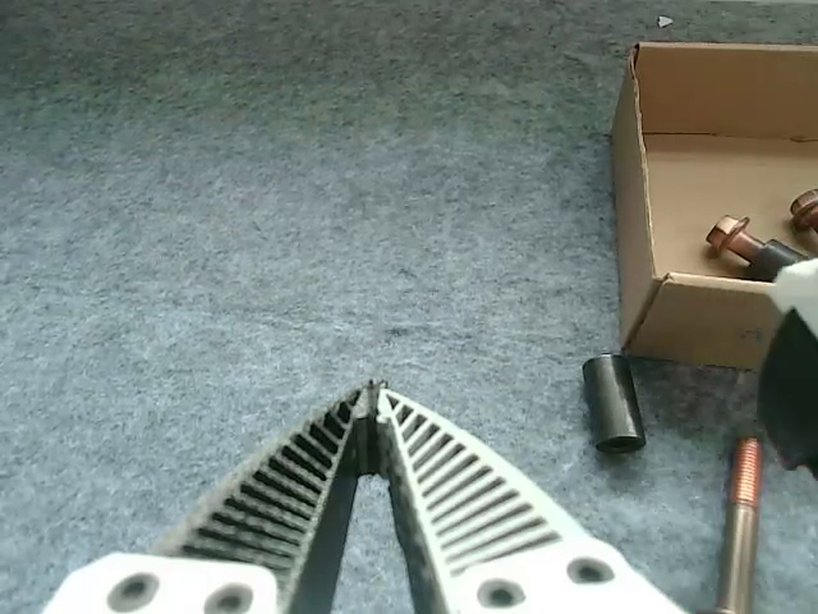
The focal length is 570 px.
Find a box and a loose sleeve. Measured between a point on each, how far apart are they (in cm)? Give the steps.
Box: pixel (639, 191), depth ≈ 23.4 cm
Loose sleeve: pixel (612, 403), depth ≈ 21.3 cm
Offset in the image plane ≈ 8.5 cm
Depth offset = 23.4 - 21.3 = 2.1 cm
Straight-line distance = √(offset in the image plane² + depth offset²) = √(8.5² + 2.1²) = 8.8 cm
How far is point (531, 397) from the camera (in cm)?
23.4
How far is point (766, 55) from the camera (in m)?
0.274
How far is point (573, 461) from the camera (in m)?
0.217
